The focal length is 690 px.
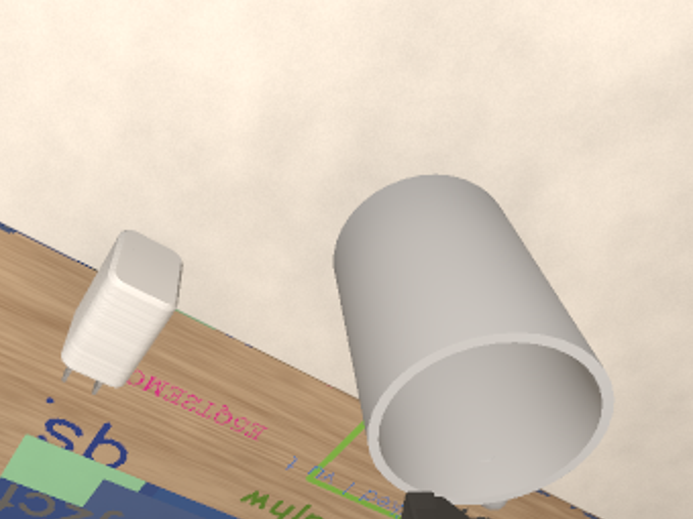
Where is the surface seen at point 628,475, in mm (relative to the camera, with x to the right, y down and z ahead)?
(136, 107, 353)

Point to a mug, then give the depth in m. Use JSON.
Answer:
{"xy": [447, 298], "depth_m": 0.192}

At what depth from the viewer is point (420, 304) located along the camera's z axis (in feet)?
0.639

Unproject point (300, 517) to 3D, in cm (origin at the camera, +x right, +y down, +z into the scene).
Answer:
(-2.3, 13.4, 34.4)

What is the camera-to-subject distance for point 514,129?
0.252m

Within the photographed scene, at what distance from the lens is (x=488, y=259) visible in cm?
20.7

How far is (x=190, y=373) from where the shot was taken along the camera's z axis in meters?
0.287

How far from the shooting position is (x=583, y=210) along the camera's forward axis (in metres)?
0.272

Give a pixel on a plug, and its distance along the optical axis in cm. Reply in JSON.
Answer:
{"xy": [123, 310], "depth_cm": 22.2}

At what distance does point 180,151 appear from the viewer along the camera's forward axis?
0.783 feet

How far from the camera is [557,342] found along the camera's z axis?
0.180m

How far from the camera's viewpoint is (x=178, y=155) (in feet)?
0.785
